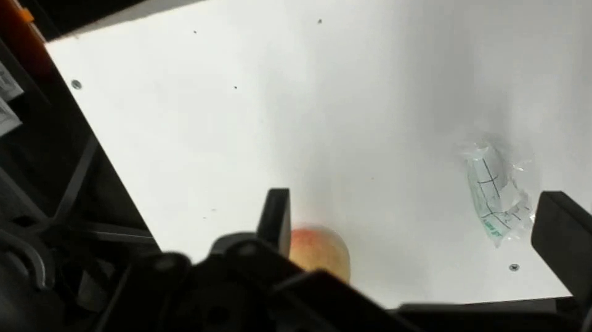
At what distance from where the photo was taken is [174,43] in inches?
12.29

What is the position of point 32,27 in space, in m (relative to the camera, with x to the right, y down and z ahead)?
(-0.444, -0.235, 0.807)

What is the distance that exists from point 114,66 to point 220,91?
77 millimetres

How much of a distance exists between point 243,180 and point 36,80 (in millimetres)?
594

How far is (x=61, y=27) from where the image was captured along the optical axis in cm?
82.3

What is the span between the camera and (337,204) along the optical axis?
0.350m

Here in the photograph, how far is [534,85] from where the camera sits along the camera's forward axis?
27.5 centimetres

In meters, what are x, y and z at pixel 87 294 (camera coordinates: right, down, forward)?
(-0.700, 0.434, 1.564)

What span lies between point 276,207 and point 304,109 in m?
0.186

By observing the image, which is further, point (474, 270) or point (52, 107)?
point (52, 107)

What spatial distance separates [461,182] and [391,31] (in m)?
0.121

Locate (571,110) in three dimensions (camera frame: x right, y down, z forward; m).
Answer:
(0.175, -0.035, 0.277)

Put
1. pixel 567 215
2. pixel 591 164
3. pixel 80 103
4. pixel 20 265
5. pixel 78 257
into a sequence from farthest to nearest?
pixel 78 257 > pixel 20 265 > pixel 80 103 > pixel 591 164 > pixel 567 215

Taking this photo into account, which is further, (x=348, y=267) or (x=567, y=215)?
(x=348, y=267)

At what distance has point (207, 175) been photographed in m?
0.362

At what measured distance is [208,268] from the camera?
0.115m

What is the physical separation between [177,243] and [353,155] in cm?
18.5

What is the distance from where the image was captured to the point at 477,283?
36.3 cm

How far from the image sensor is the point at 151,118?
346mm

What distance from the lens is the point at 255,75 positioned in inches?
12.25

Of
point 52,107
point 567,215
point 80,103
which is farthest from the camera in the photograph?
point 52,107

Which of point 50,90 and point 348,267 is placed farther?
point 50,90

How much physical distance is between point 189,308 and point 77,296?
164.4 cm
